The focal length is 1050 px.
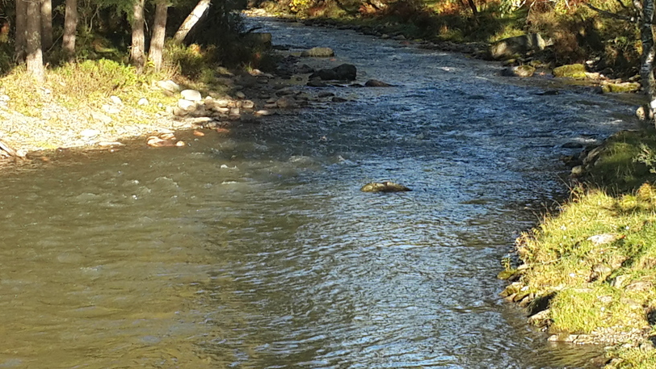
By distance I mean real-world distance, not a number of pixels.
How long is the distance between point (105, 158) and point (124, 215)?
5530mm

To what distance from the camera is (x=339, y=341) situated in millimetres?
13312

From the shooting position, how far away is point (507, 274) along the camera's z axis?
1562cm

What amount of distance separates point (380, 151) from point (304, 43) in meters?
24.6

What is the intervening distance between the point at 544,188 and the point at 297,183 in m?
5.04

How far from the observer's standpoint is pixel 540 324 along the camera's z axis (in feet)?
44.4

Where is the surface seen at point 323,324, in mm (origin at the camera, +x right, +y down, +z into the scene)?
(-63, 1826, 13931)

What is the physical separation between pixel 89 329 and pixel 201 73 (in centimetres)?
2189

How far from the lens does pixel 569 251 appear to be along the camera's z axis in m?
15.5

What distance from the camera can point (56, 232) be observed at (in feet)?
59.2

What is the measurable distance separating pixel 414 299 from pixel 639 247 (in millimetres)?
3180

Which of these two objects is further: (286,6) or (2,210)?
(286,6)

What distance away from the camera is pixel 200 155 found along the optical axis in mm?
24930

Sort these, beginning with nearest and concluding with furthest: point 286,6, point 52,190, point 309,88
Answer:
point 52,190
point 309,88
point 286,6

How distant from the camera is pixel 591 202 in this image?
17.7 meters

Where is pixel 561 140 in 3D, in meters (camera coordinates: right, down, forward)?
(5.71, -1.08, 25.99)

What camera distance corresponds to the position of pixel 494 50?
145 ft

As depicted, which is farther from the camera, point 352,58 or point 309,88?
point 352,58

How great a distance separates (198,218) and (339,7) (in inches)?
1823

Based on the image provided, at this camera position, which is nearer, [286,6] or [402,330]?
[402,330]

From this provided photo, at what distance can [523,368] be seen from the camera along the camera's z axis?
1221cm

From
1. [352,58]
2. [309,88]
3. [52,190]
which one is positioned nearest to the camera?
[52,190]

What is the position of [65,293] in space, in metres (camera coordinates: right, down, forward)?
(-3.73, 1.54, 14.89)
